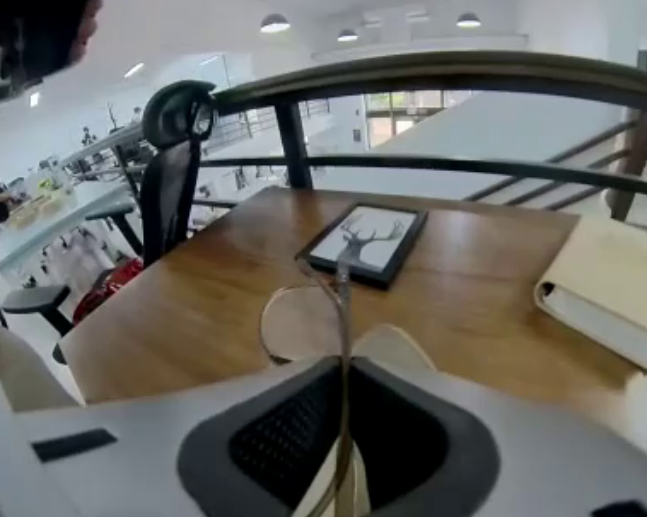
Along the camera's viewing axis, pixel x=176, y=365 is 27.9 cm out.
The range from the camera to pixel x=221, y=246 is 48.0 cm.
From the lens, pixel x=535, y=319 is about 22.7 cm away.
Taking depth into account, pixel x=535, y=319 and pixel x=533, y=215 are 24.7 cm apart.
In the real scene, pixel x=221, y=246 and pixel x=326, y=268 are separated by 23.5 cm, point to point.
